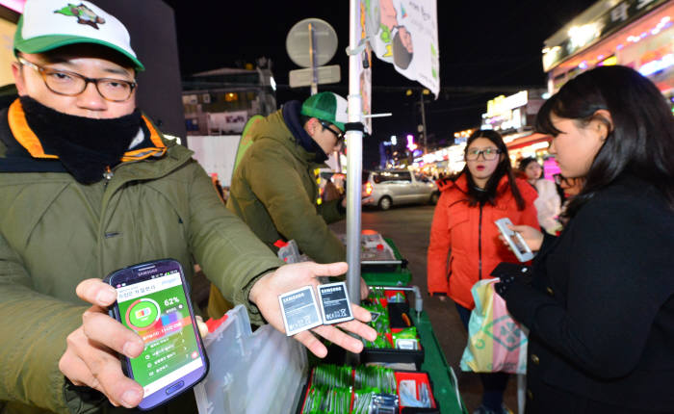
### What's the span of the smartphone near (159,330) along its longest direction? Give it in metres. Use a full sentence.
A ruler laid along the smartphone near (159,330) would read about 0.129 metres.

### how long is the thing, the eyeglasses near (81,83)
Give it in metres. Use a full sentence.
The longest measurement of the eyeglasses near (81,83) is around 0.148 metres.

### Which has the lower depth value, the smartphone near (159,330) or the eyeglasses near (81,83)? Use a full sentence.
Looking at the smartphone near (159,330) and the eyeglasses near (81,83), the camera sits closer to the smartphone.

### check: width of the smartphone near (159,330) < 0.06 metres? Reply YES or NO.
NO

